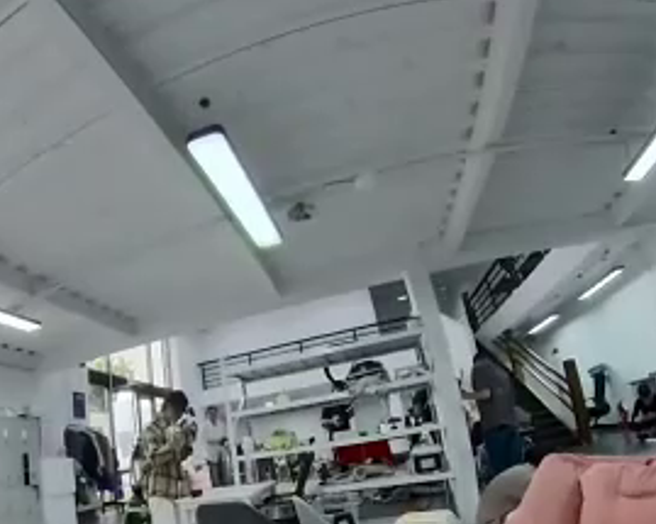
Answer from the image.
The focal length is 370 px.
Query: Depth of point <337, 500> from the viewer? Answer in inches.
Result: The distance between the lens and point <337, 500> is 115.8 in.
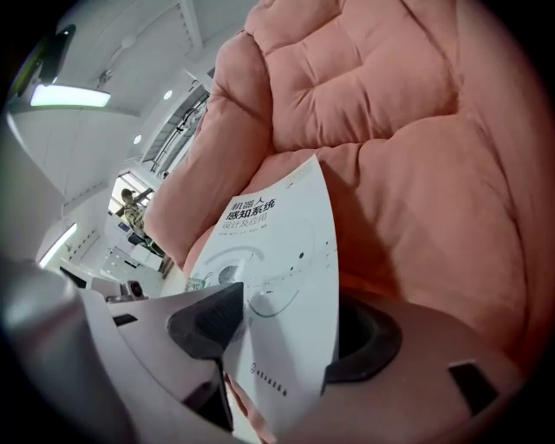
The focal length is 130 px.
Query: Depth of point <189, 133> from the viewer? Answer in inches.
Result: The distance between the lens and point <189, 133> is 77.6 in.
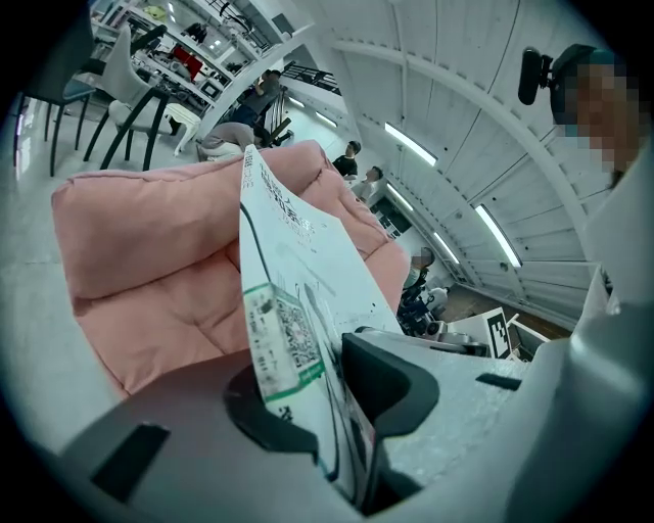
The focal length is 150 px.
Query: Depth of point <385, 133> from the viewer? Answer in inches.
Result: The distance between the lens and point <385, 133> is 114.7 in.
